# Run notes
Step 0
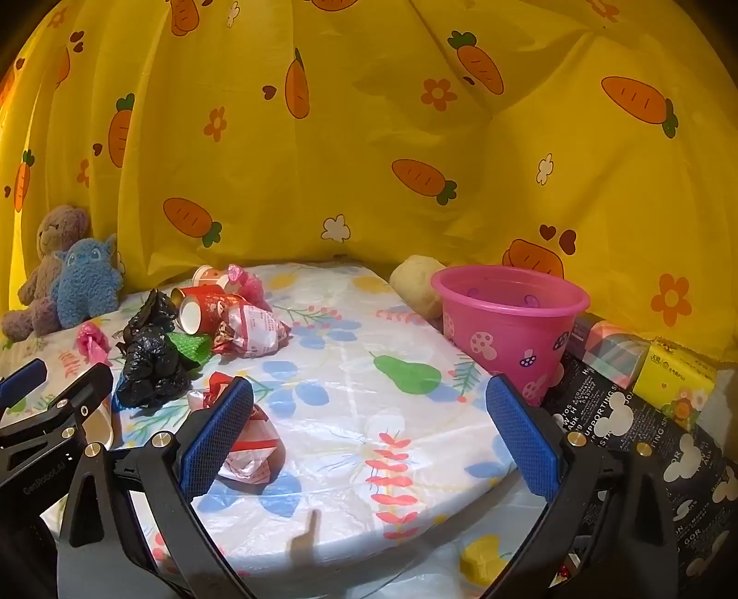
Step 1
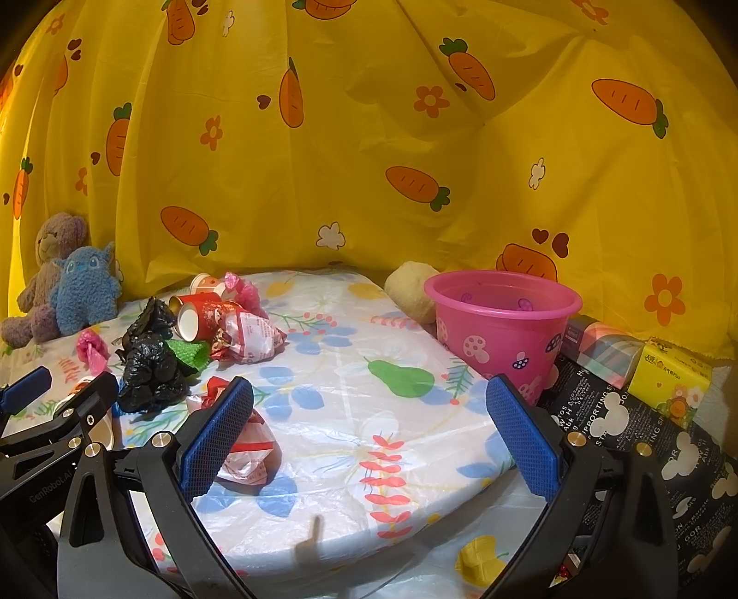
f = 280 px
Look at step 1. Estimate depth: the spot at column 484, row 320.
309 mm
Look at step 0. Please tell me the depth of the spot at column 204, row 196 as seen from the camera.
542 mm
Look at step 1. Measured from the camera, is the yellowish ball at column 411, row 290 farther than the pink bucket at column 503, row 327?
Yes
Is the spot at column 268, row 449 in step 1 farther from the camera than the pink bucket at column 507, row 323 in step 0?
No
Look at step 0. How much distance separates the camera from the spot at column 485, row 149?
592 mm
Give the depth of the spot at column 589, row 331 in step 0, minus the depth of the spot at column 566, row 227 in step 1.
-74 mm
